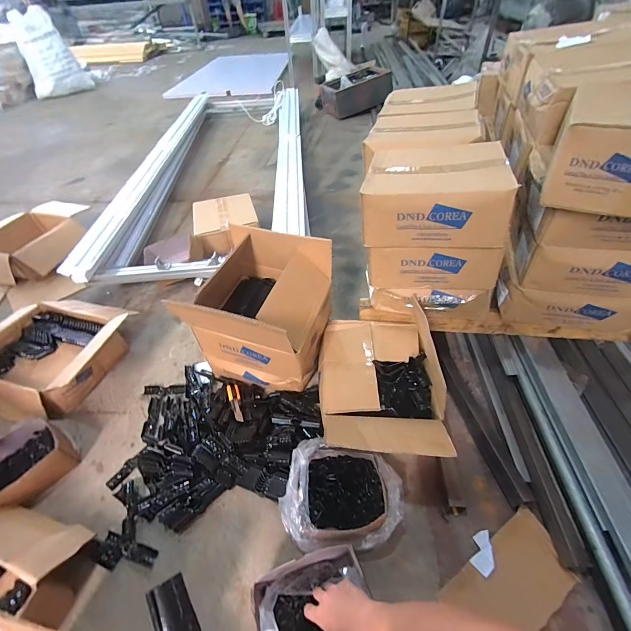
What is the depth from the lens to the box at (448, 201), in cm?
82.2
